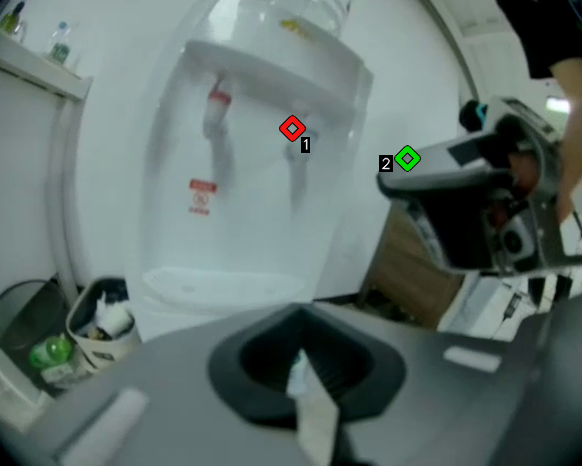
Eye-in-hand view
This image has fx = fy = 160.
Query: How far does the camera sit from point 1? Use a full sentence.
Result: Point 1 has a depth from the camera of 20.3 centimetres.
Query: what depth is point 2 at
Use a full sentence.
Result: The depth of point 2 is 9.6 centimetres.
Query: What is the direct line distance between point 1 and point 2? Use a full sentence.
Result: The real-world distance between point 1 and point 2 is approximately 16.4 centimetres.
